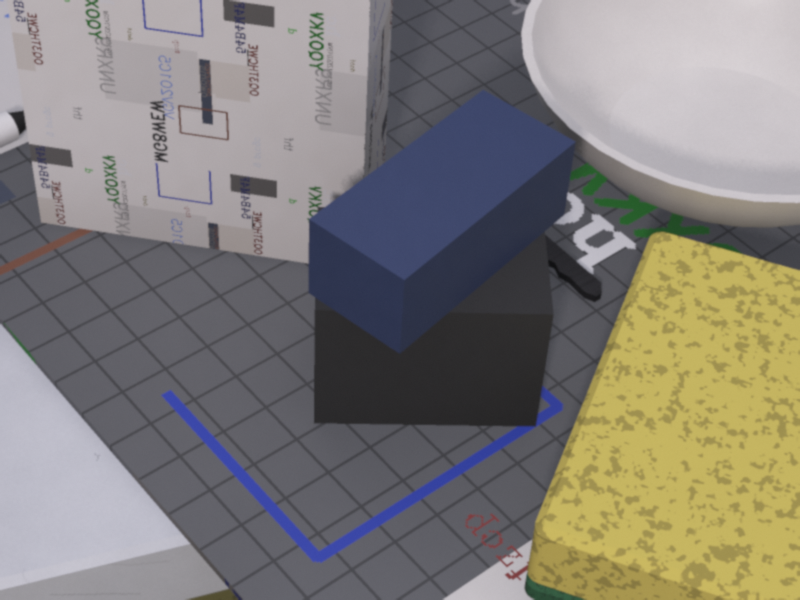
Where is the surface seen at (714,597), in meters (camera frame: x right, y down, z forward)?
(0.070, 0.066, 0.371)

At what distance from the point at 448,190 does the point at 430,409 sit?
0.208 feet

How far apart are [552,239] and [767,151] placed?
0.078m

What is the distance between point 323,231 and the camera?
387mm

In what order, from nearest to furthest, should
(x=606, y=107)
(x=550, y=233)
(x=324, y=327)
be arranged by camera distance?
(x=324, y=327) → (x=550, y=233) → (x=606, y=107)

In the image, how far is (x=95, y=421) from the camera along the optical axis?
430mm

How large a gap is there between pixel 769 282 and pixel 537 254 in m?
0.065

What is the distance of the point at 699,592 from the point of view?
1.221 ft

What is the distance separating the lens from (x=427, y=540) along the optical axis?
40.9 cm

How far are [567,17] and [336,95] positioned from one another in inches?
4.64

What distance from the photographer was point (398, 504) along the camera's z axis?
416mm

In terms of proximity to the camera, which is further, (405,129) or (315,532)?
(405,129)

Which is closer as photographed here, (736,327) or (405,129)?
(736,327)

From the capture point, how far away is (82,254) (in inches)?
18.58

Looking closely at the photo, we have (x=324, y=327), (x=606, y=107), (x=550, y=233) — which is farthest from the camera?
(x=606, y=107)

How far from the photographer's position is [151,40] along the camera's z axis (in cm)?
42.4

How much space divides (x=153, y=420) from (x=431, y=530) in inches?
3.10

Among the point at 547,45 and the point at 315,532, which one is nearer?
the point at 315,532

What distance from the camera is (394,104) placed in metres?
0.524

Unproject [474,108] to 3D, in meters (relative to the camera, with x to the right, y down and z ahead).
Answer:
(0.019, -0.048, 0.418)

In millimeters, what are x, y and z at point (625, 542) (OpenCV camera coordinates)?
(51, 55, 377)

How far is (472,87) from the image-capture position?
53.1 cm

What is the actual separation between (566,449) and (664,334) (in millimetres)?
46
